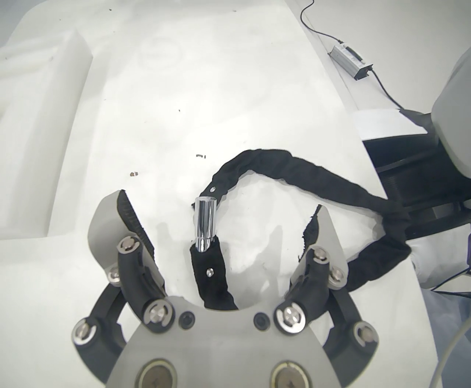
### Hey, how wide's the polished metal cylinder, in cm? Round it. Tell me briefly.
Around 2 cm, I'd say.

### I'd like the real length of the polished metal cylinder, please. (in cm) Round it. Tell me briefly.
It's about 5 cm long.

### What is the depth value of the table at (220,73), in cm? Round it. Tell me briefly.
26 cm from the camera.

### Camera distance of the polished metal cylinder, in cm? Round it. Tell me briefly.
Roughly 15 cm.

